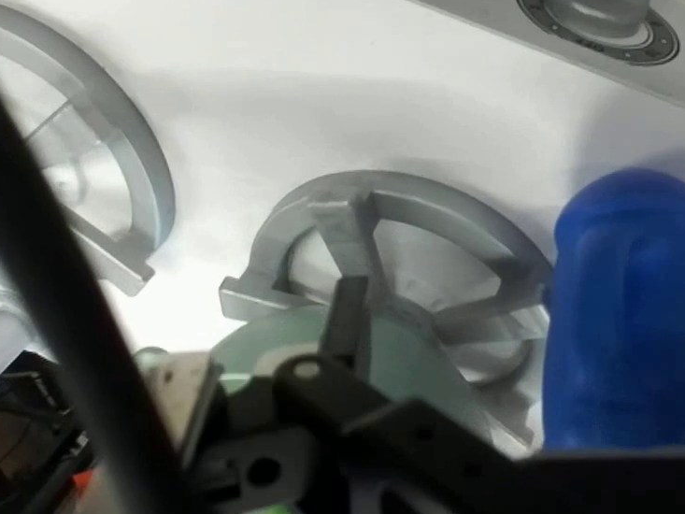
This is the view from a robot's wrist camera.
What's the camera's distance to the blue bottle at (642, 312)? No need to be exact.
It's 6 inches away.

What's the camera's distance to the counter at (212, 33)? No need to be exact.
It's 9 inches away.

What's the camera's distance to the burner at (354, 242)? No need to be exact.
It's 9 inches away.

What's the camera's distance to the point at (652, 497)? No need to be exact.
It's 3 inches away.

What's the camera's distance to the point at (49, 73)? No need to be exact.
It's 10 inches away.

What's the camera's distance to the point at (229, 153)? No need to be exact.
It's 10 inches away.

